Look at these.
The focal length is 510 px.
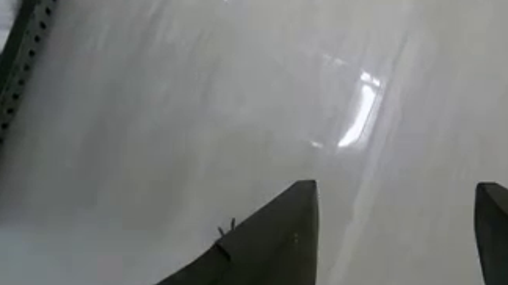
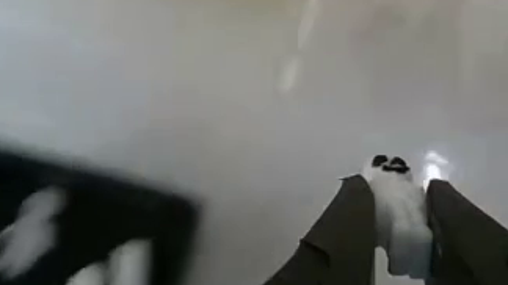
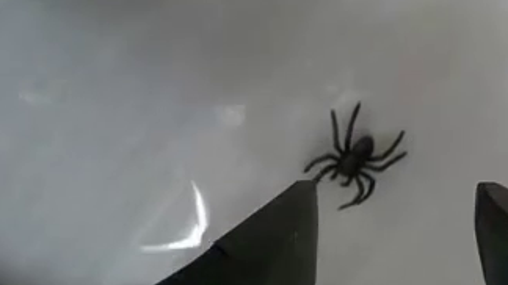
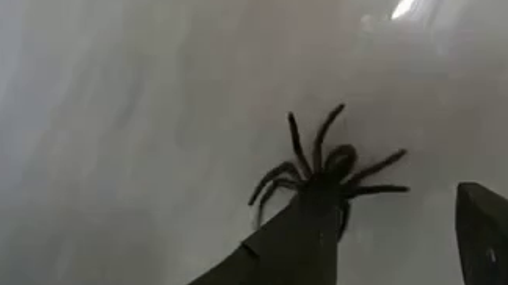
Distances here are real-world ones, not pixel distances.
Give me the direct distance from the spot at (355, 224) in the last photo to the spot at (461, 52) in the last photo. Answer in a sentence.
The distance is about 46 millimeters.
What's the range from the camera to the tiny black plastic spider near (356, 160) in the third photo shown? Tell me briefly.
Maybe 161 millimeters.
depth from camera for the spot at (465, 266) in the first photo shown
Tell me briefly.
269 millimeters from the camera.
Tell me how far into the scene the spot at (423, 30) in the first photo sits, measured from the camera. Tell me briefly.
Approximately 269 millimeters.
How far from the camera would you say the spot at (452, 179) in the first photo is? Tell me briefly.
269 millimeters or so.
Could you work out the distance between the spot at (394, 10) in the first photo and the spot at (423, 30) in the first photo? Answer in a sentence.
It's about 20 millimeters.
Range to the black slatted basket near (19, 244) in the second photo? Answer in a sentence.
The black slatted basket near (19, 244) in the second photo sits about 240 millimeters away.
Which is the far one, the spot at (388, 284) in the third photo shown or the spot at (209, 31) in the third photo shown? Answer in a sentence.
I think the spot at (388, 284) in the third photo shown.
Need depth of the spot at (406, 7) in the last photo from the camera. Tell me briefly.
Depth: 102 millimeters.
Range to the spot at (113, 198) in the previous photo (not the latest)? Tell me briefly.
170 millimeters from the camera.
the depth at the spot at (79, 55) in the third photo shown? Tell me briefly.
Maybe 153 millimeters.
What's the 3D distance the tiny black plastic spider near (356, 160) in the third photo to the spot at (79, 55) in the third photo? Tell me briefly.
Somewhere around 87 millimeters.
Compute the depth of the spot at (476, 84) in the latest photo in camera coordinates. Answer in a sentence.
It's roughly 106 millimeters from the lens.
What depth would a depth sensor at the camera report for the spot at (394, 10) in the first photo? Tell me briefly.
269 millimeters from the camera.
